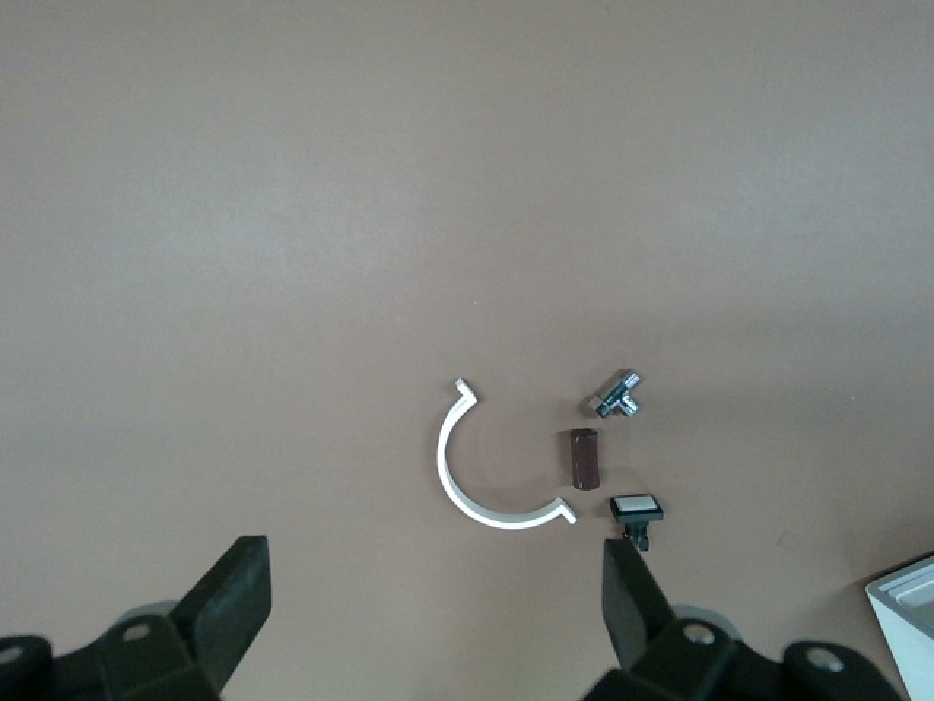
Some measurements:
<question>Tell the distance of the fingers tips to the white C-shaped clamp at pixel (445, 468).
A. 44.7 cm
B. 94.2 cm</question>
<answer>A</answer>
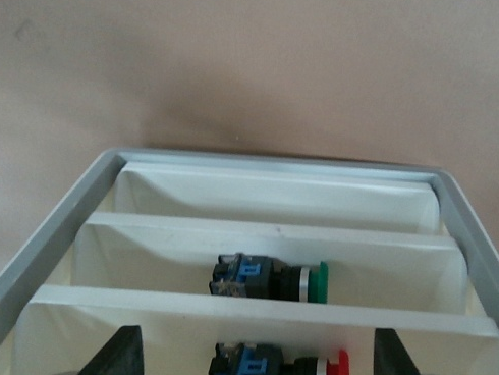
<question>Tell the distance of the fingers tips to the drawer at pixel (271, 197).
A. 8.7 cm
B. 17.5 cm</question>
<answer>B</answer>
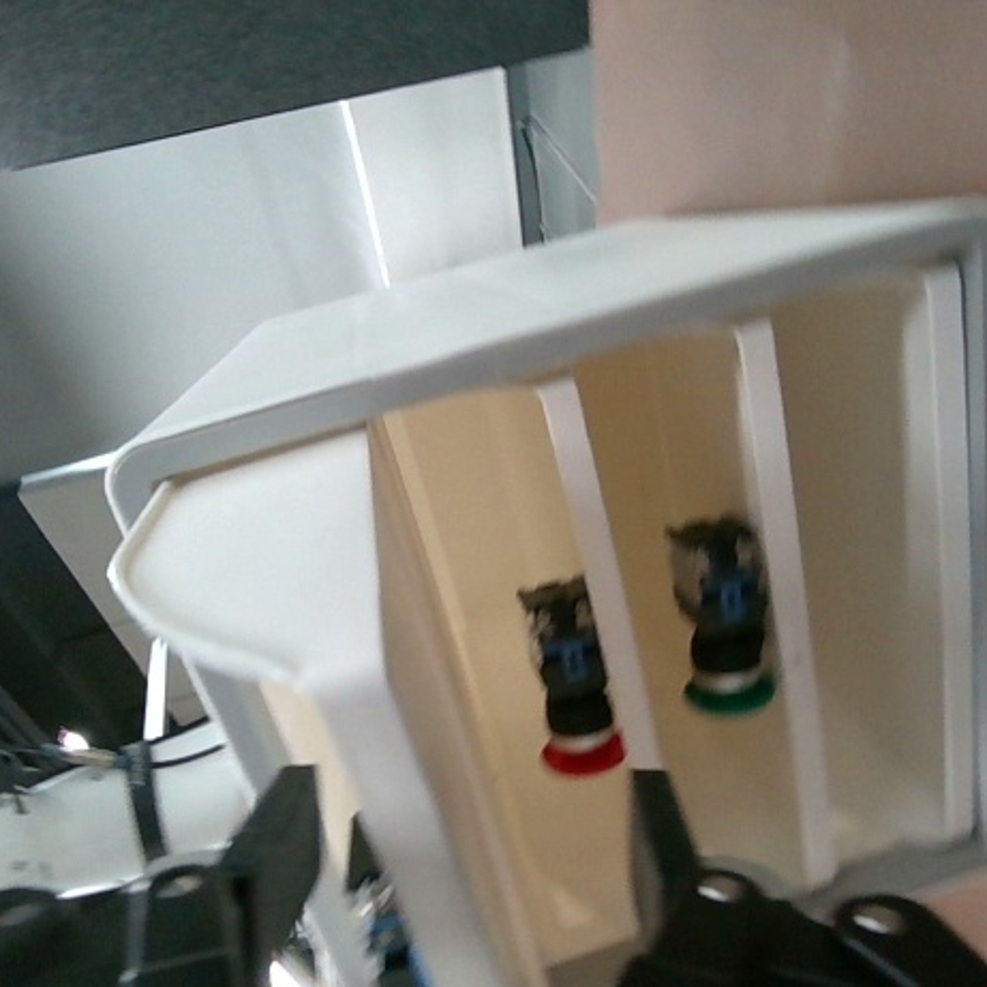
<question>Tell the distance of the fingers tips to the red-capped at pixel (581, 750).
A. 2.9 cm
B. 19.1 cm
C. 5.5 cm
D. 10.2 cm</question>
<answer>B</answer>
